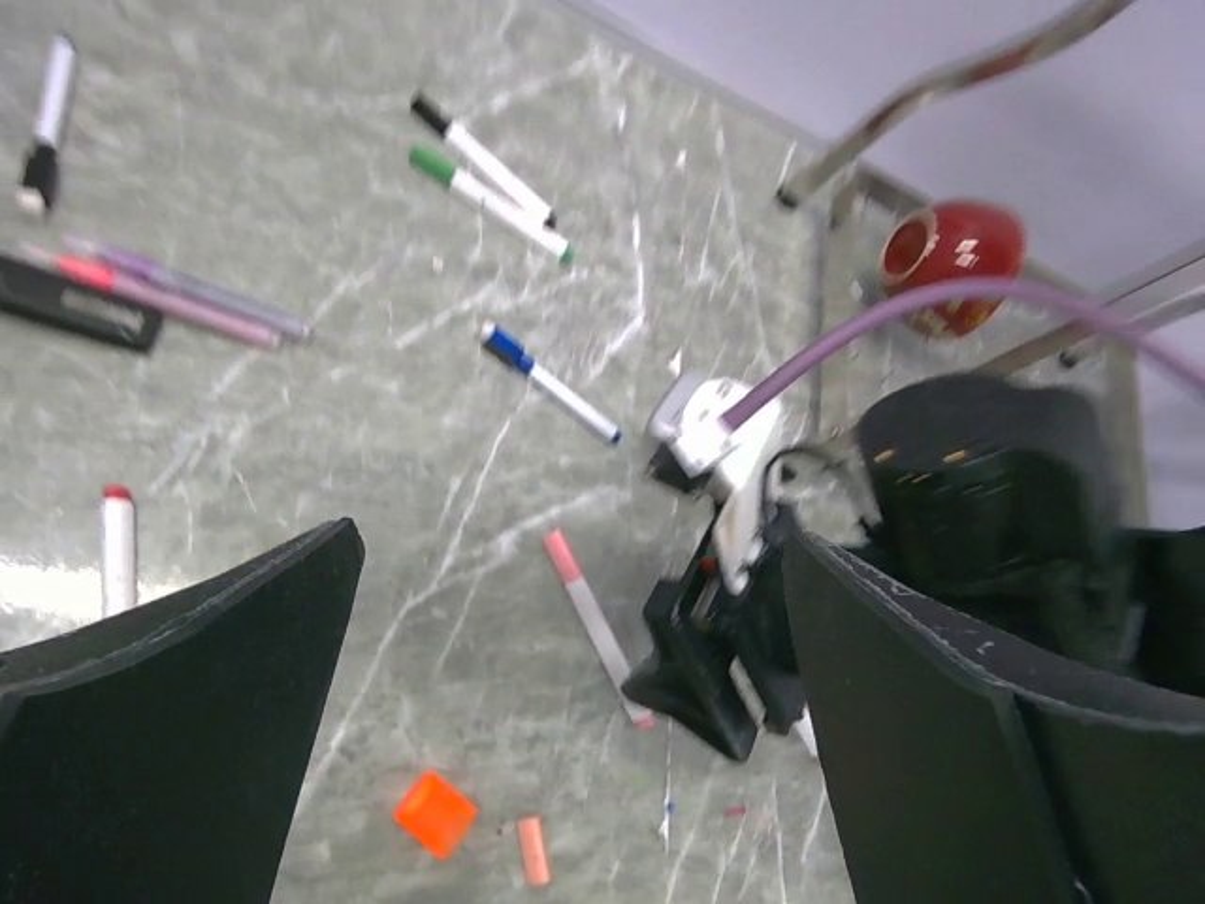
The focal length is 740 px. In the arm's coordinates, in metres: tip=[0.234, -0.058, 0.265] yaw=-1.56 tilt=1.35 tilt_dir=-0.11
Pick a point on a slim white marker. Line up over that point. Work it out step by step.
Slim white marker: at (40, 179)
Spot straight below the gripper: (334, 687)
Error right in the picture ≈ -0.180 m
Error up in the picture ≈ 0.225 m
Picture right, in the arm's axes = (cos(yaw), sin(yaw)) = (cos(-1.56), sin(-1.56)) = (0.011, -1.000)
Picture up, in the arm's axes = (-sin(yaw), cos(yaw)) = (1.000, 0.011)
Move = error right * picture right + error up * picture up = -0.180 * (0.011, -1.000) + 0.225 * (1.000, 0.011) = (0.223, 0.182) m
New position = tip + move = (0.234, -0.058) + (0.223, 0.182) = (0.457, 0.124) m
Distance to move = sqrt(0.223^2 + 0.182^2) = 0.288 m
Already lined up (within 0.02 m)? 0.288 >= 0.02, so no
